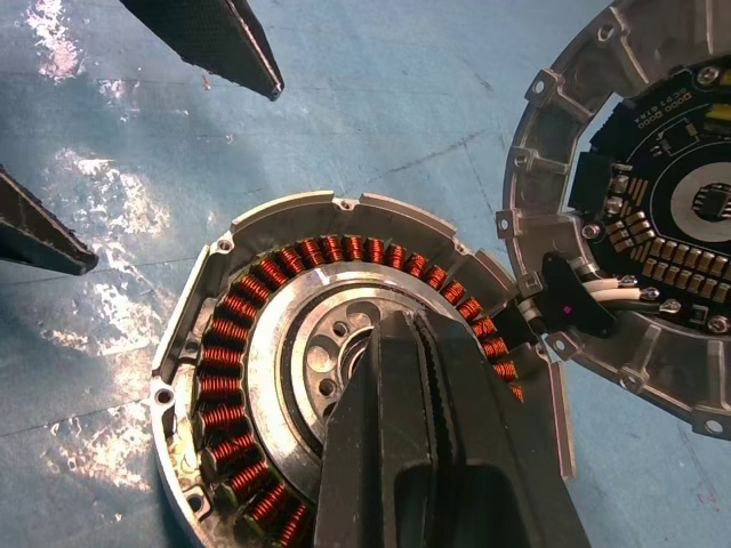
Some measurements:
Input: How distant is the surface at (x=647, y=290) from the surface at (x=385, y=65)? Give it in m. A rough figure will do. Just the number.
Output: 0.17
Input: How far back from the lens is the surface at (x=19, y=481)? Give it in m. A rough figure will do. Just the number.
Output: 0.09
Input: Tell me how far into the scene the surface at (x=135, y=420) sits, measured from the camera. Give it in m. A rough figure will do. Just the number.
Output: 0.11
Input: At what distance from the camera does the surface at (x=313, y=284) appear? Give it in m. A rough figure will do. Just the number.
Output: 0.11
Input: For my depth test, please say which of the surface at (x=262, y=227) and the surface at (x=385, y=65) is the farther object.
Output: surface at (x=385, y=65)
